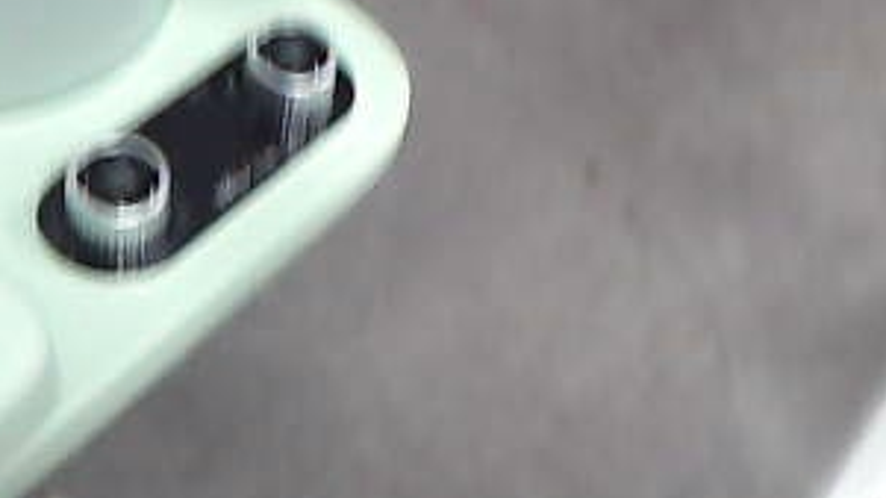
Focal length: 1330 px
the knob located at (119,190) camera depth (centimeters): 43.3
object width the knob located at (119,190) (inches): 1.3
